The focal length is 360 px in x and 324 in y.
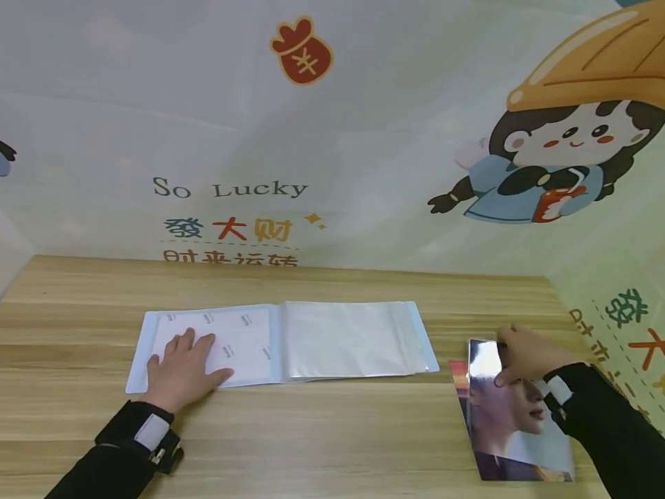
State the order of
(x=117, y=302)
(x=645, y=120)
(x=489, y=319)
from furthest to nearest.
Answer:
(x=489, y=319) > (x=117, y=302) > (x=645, y=120)

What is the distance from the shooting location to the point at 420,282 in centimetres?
70.9

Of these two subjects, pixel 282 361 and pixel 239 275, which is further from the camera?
pixel 239 275

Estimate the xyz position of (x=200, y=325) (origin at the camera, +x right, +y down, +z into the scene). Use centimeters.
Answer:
(-21.6, 13.8, 57.9)

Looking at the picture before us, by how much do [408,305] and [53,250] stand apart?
62.5 centimetres

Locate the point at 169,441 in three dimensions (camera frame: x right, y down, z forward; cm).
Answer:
(-18.3, 24.0, 39.7)

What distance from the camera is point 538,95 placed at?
16.27 inches

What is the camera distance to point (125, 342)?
0.542 meters

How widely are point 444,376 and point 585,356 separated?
0.264 m

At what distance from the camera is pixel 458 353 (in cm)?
60.3

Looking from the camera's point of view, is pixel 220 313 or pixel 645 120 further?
pixel 220 313

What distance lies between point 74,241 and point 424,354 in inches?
24.13

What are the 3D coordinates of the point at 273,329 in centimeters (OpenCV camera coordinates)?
(-9.6, 14.3, 57.7)

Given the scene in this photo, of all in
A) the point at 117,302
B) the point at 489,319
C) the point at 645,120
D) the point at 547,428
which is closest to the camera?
the point at 645,120

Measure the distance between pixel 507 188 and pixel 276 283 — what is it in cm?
41.1

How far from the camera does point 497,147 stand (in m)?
0.461

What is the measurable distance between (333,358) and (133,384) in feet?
0.959

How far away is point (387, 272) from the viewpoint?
71.7 cm

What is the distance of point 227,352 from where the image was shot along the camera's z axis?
0.553 m

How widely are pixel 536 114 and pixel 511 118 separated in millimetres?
28

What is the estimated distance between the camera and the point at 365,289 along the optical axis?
0.667 metres

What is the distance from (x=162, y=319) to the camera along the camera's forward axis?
575 millimetres
